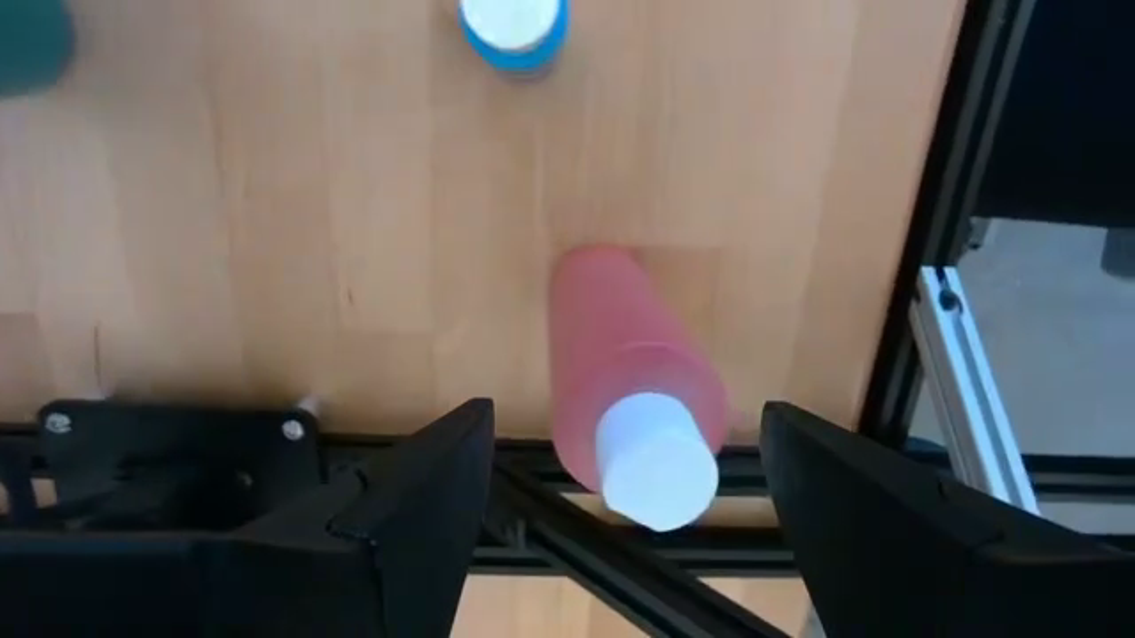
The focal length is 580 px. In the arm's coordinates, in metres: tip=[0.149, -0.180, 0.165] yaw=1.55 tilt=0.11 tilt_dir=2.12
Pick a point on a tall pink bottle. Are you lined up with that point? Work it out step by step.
Tall pink bottle: at (630, 399)
Where the gripper would land: (590, 333)
Offset right in the image ≈ 0.008 m
Offset up in the image ≈ -0.011 m
Image right, in the arm's axes = (cos(yaw), sin(yaw)) = (cos(1.55), sin(1.55)) = (0.021, 1.000)
Image up, in the arm's axes = (-sin(yaw), cos(yaw)) = (-1.000, 0.021)
Move = offset right × image right + offset up × image up = 0.008 × (0.021, 1.000) + (-0.011) × (-1.000, 0.021) = (0.011, 0.008) m
New position = tip + move = (0.149, -0.180) + (0.011, 0.008) = (0.160, -0.172) m
Distance to move = √(0.011² + 0.008²) = 0.014 m
Lined up (within 0.02 m)? 0.014 < 0.02, so yes
